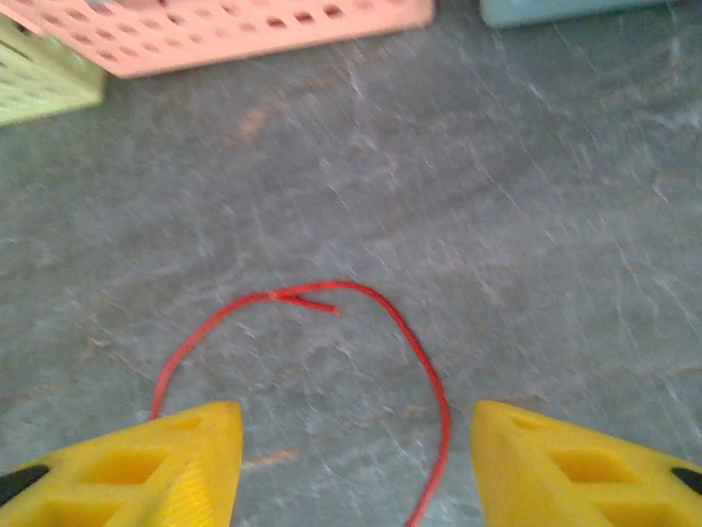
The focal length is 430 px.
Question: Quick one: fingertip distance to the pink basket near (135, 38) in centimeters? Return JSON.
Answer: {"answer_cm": 22.2}

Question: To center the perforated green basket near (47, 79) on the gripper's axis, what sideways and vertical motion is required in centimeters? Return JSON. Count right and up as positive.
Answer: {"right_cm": -17.2, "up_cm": 5.9}

